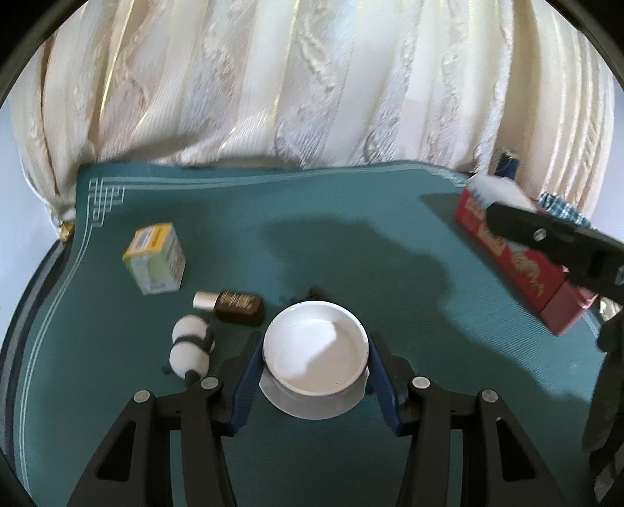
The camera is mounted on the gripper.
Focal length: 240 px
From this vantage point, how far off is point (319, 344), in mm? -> 110 mm
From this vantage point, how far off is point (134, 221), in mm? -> 290 mm
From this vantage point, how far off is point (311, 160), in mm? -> 399 mm
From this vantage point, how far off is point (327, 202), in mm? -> 324 mm
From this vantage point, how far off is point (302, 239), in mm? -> 263 mm
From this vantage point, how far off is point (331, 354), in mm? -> 106 mm
